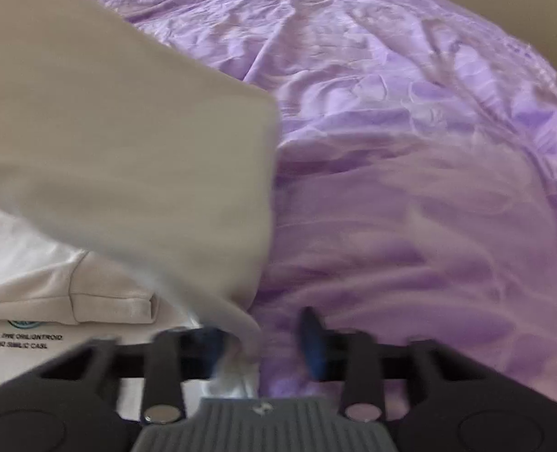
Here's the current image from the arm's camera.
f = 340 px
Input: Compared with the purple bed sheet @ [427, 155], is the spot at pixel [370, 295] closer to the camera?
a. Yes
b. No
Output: a.
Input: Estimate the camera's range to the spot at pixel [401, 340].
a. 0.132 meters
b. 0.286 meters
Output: a.
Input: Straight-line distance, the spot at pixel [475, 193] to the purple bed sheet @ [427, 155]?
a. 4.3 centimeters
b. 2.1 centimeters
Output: a.
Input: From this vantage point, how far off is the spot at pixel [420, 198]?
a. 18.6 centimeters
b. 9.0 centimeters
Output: a.
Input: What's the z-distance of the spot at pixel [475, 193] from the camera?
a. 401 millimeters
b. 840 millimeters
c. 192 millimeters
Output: c.
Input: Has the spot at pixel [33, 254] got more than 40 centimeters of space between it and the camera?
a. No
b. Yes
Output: a.
